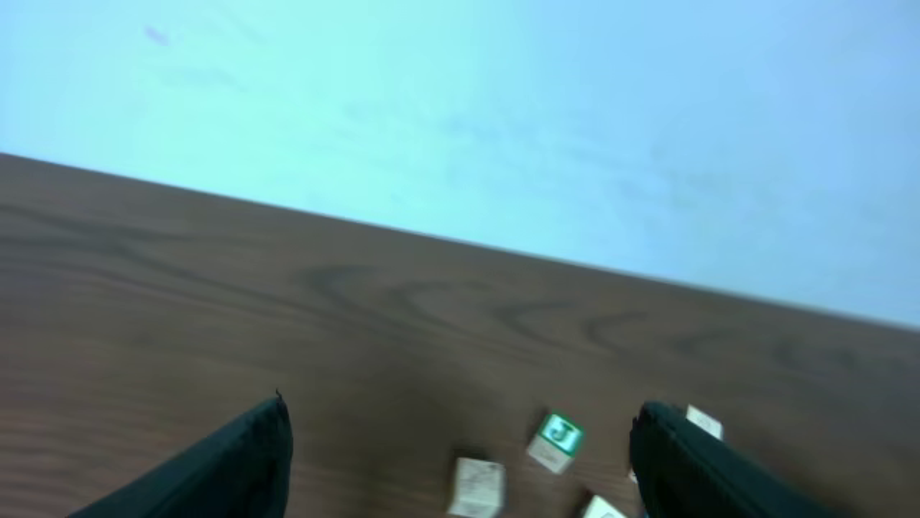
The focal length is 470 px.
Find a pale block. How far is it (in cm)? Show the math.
Location: (475, 482)
Edges: (454, 485), (503, 494)
Size in pixels = √((503 - 454)² + (494 - 485)²) = 50 px
Real size ≈ 3.5 cm
Depth = focal length · real size / size in pixels = 470 · 3.5 / 50 = 32.9 cm
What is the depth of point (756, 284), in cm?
57.8
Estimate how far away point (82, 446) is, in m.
0.32
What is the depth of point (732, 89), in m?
0.43
